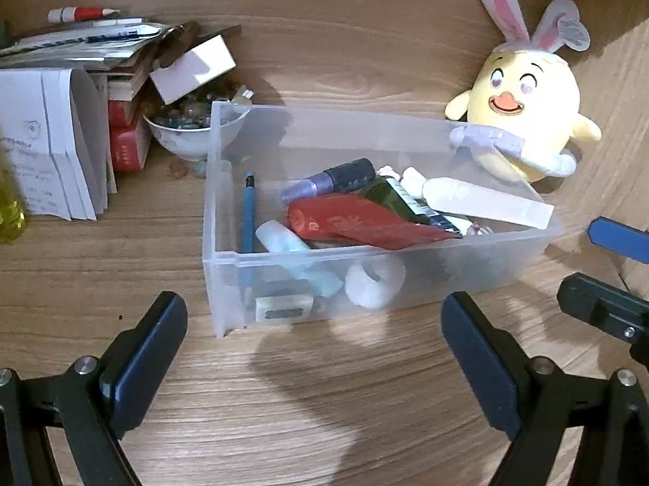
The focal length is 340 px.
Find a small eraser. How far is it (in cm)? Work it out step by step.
Pixel: (284, 309)
Edges: (254, 303), (313, 298)
Apparent size = √((313 − 254)² + (303 − 298)²) = 59 px
Actual size ≈ 3.4 cm
Distance = focal length × actual size / apparent size = 340 × 3.4 / 59 = 19.6 cm
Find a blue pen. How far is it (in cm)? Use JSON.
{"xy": [248, 216], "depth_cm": 26.1}
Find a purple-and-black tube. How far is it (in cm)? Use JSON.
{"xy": [330, 180], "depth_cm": 28.0}
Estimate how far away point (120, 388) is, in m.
0.06
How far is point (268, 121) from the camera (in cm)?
27.4
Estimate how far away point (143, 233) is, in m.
0.24
